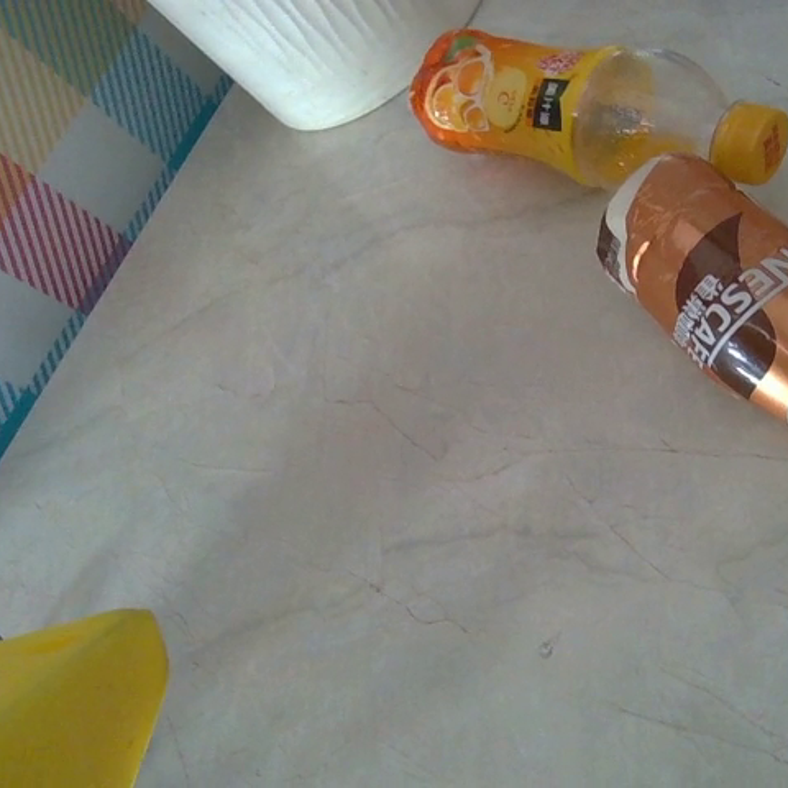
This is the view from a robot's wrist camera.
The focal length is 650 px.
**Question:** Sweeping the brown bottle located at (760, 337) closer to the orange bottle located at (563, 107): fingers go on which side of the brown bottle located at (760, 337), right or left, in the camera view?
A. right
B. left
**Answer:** A

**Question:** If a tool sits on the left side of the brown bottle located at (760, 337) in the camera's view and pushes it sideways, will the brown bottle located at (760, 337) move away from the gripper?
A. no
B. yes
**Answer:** B

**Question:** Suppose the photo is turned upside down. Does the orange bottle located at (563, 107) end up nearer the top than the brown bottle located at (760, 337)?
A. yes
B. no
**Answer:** B

